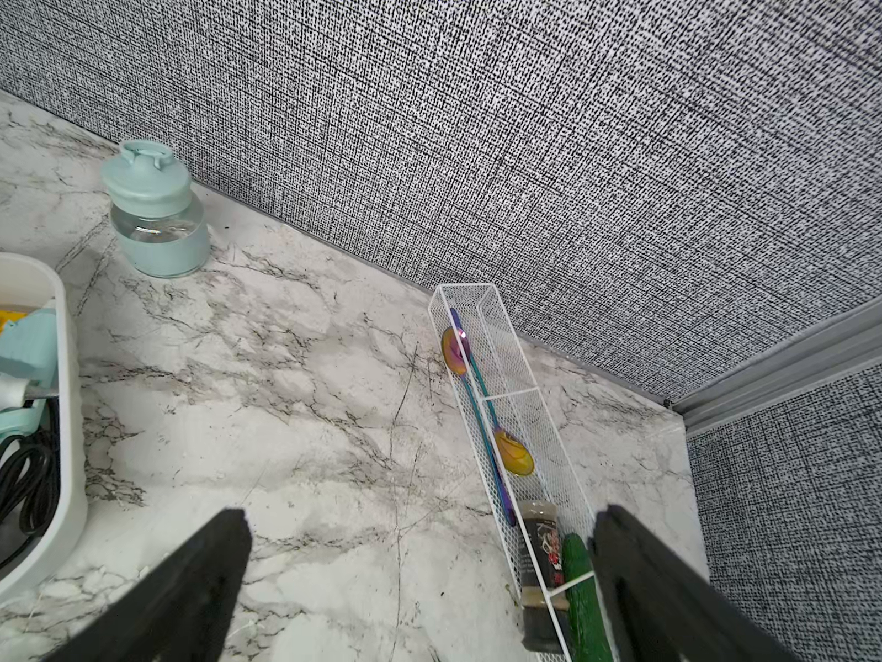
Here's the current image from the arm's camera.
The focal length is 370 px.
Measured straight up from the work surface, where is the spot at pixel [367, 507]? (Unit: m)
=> 0.000 meters
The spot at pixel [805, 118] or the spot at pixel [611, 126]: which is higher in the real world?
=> the spot at pixel [805, 118]
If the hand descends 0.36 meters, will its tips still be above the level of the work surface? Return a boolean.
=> false
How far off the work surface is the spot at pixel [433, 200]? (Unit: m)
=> 0.104 meters
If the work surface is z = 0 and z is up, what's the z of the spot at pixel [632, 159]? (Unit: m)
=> 0.238 meters
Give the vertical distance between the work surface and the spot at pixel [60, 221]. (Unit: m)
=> 0.000 meters
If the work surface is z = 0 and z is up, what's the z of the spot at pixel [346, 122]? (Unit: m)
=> 0.143 meters
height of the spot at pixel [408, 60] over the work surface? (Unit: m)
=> 0.225 meters
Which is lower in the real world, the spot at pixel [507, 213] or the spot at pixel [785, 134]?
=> the spot at pixel [507, 213]
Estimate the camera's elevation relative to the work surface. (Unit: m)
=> 0.374 meters
